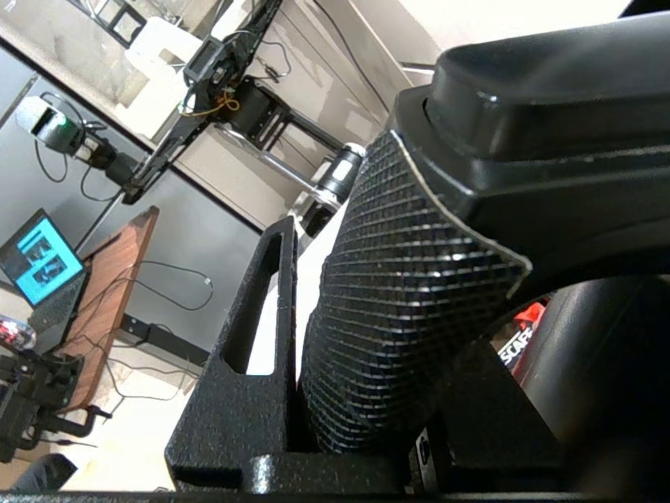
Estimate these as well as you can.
**Question:** As seen in the photo, which lies farther from the camera: pixel (24, 311) or pixel (81, 134)?
**Answer:** pixel (24, 311)

**Question:** Can you tell me which is farther away, pixel (172, 376) or pixel (140, 38)?
**Answer:** pixel (172, 376)

**Question:** Can you see whether pixel (338, 120) or pixel (256, 43) is farther from the camera?
**Answer:** pixel (338, 120)

**Question:** So how far away from us is pixel (383, 42) in this picture, in meters?
**Answer:** about 1.28 m

**Question:** How far off is pixel (24, 311) from pixel (338, 120), in meters?
**Answer:** about 1.25 m

